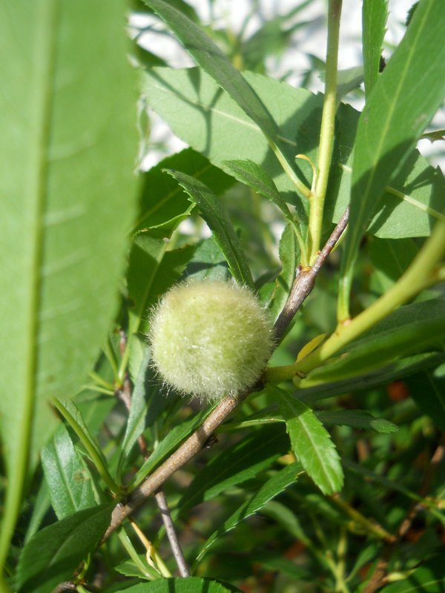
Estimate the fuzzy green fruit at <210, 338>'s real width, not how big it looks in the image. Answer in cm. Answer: Best guess: 1.6 cm.
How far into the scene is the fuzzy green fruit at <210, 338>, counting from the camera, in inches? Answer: That's 4.5 in.
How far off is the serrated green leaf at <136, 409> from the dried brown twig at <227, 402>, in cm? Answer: Approximately 2.0 cm.
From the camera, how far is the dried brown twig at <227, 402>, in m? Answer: Estimated at 0.121 m.
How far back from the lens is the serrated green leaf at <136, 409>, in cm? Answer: 13.6 cm or so.
